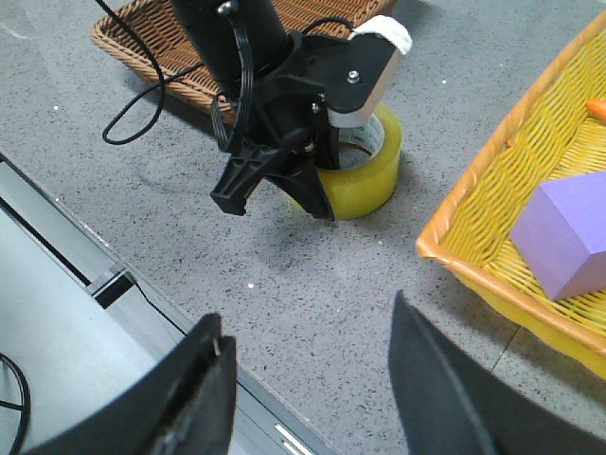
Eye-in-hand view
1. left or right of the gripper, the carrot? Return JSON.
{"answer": "right"}
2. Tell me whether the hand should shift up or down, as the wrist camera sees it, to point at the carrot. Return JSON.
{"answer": "up"}
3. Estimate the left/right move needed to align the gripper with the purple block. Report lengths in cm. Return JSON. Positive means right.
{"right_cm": 16.4}
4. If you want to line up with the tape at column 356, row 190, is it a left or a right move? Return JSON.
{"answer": "right"}
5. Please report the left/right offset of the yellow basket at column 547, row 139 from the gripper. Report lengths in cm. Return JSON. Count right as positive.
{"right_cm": 21.1}
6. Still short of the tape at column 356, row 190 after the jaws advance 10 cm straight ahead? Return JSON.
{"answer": true}
